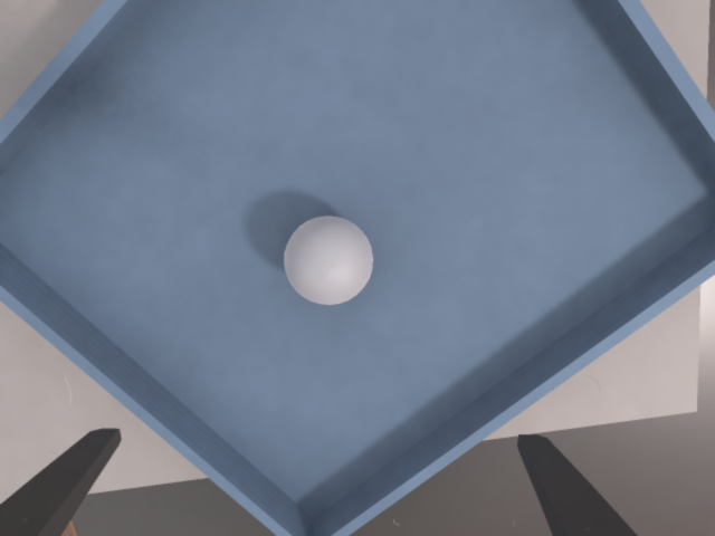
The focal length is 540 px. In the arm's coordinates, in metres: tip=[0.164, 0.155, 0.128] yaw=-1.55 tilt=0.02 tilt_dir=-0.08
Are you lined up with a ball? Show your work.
Ball: at (329, 260)
Where the gripper would land: (338, 283)
Gap right in the image ≈ -0.004 m
Gap up in the image ≈ 0.011 m
Image right, in the arm's axes = (cos(yaw), sin(yaw)) = (cos(-1.55), sin(-1.55)) = (0.021, -1.000)
Image up, in the arm's axes = (-sin(yaw), cos(yaw)) = (1.000, 0.021)
Move = gap right · image right + gap up · image up = -0.004 · (0.021, -1.000) + 0.011 · (1.000, 0.021) = (0.011, 0.004) m
New position = tip + move = (0.164, 0.155) + (0.011, 0.004) = (0.175, 0.159) m
Length of the move = √(0.011² + 0.004²) = 0.012 m
Lined up (within 0.02 m)? 0.012 < 0.02, so yes
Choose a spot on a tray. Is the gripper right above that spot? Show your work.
Tray: at (396, 128)
Where the gripper would land: (338, 283)
Gap right in the image ≈ 0.026 m
Gap up in the image ≈ 0.066 m
Image right, in the arm's axes = (cos(yaw), sin(yaw)) = (cos(-1.55), sin(-1.55)) = (0.021, -1.000)
Image up, in the arm's axes = (-sin(yaw), cos(yaw)) = (1.000, 0.021)
Move = gap right · image right + gap up · image up = 0.026 · (0.021, -1.000) + 0.066 · (1.000, 0.021) = (0.067, -0.025) m
New position = tip + move = (0.164, 0.155) + (0.067, -0.025) = (0.231, 0.130) m
Length of the move = √(0.067² + (-0.025)²) = 0.072 m
Lined up (within 0.02 m)? 0.072 ≥ 0.02, so no
